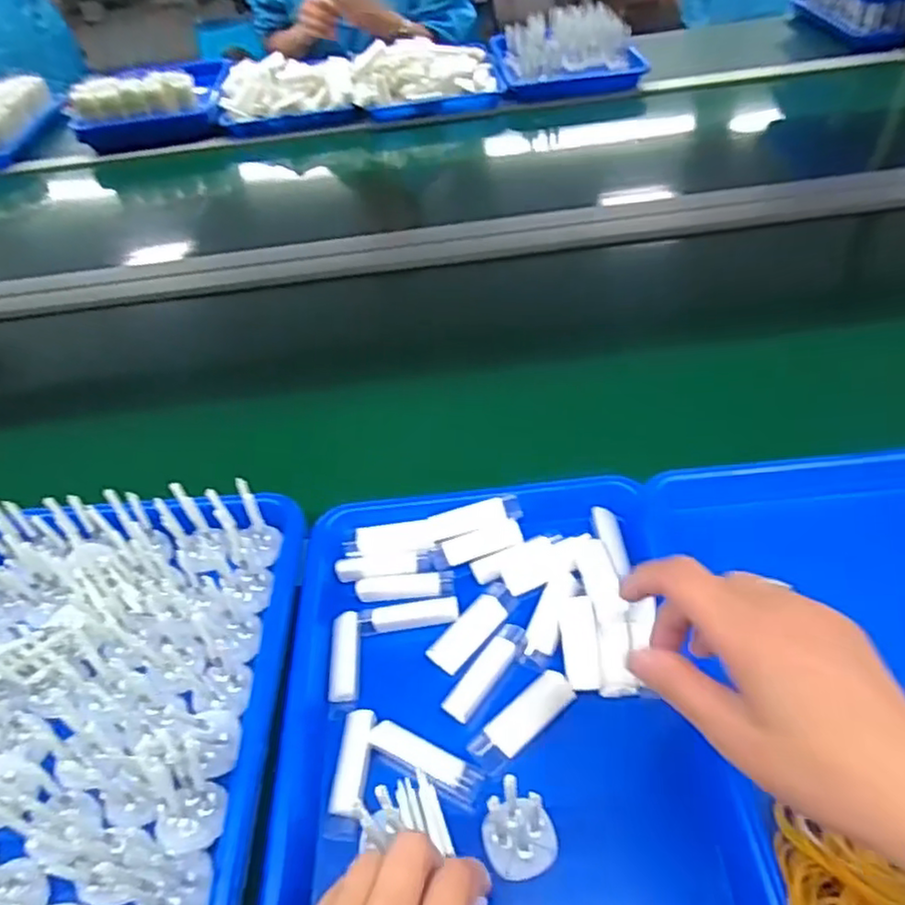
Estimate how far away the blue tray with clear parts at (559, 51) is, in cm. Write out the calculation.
Edge pixels: (496, 75), (638, 50)
Real span ≈ 27.4 cm
Apparent span = √((638 − 496)² + (75 − 50)²) = 144 px
Focal length ≈ 660 px
Depth = focal length × real span ÷ apparent span = 660 × 27.4 ÷ 144 = 125.6 cm
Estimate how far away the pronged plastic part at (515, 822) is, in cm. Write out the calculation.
Edge pixels: (514, 775), (514, 882)
Real span ≈ 5.4 cm
Apparent span = 882 − 775 = 107 px
Depth = focal length × real span ÷ apparent span = 660 × 5.4 ÷ 107 = 33.3 cm
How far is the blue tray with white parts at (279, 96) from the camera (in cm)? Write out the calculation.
Edge pixels: (218, 101), (352, 84)
Real span ≈ 24.3 cm
Apparent span = √((352 − 218)² + (101 − 84)²) = 135 px
Depth = focal length × real span ÷ apparent span = 660 × 24.3 ÷ 135 = 118.8 cm
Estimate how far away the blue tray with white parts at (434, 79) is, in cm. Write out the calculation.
Edge pixels: (352, 85), (493, 70)
Real span ≈ 25.8 cm
Apparent span = √((493 − 352)² + (85 − 70)²) = 142 px
Depth = focal length × real span ÷ apparent span = 660 × 25.8 ÷ 142 = 119.9 cm
